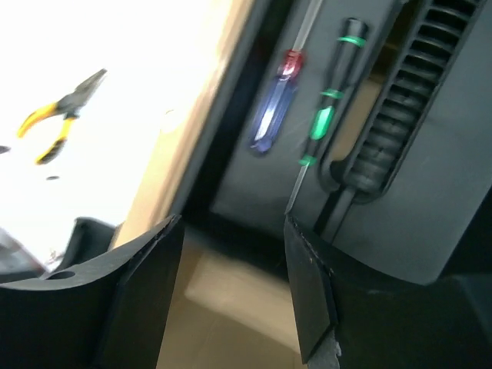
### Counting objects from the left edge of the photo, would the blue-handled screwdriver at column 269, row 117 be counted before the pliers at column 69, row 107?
no

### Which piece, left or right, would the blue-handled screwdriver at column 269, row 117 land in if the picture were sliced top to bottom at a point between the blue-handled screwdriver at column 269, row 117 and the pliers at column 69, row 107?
right

